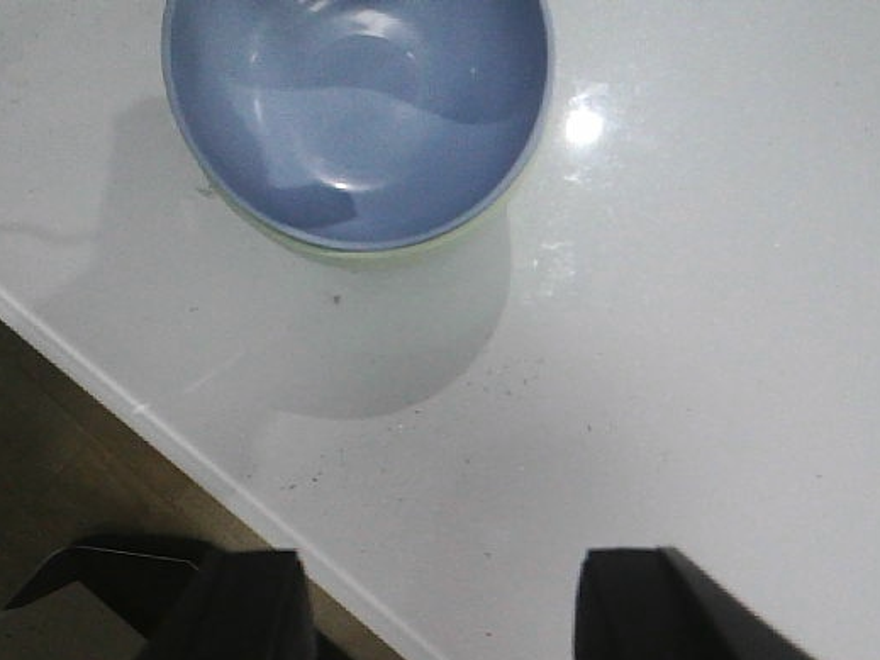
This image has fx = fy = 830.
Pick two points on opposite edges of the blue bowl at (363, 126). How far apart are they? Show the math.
Real size: about 12.8 cm
Edge pixels: (180, 125), (536, 125)
Apparent size = 536 - 180 = 356 px
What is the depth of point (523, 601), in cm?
32.2
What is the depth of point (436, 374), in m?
0.35
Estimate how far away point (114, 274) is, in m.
0.36
